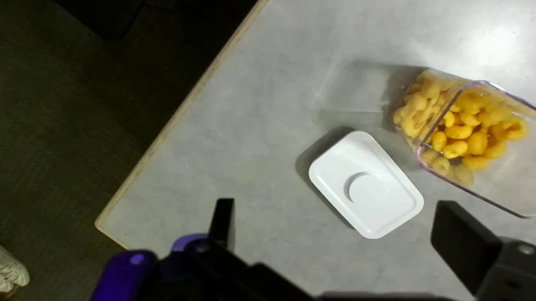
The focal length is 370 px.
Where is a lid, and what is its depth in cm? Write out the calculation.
Position in the image: (383, 214)
Endpoints: (337, 211), (394, 162)
Size in pixels = sqrt((394 - 337)**2 + (211 - 162)**2) = 75 px
Actual size ~ 10.7 cm
Depth = focal length * actual size / size in pixels = 370 * 10.7 / 75 = 52.8 cm
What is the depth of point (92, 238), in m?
1.60
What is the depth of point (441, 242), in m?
0.15
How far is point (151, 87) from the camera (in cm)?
131.4
